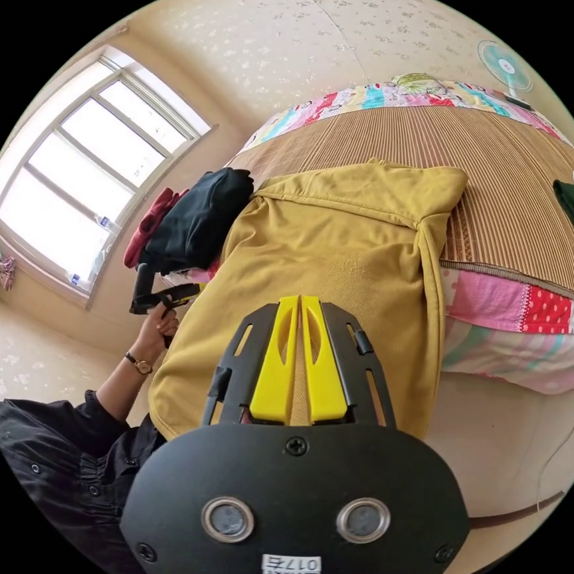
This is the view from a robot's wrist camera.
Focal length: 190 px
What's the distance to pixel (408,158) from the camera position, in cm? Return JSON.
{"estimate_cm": 30.4}
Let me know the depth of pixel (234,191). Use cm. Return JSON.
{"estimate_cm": 45.9}
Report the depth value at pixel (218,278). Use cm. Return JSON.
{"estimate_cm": 25.9}
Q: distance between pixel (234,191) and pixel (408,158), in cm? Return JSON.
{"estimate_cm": 43.3}
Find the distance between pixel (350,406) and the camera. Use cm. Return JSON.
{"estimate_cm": 5.6}
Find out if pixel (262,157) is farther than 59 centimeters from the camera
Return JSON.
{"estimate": true}
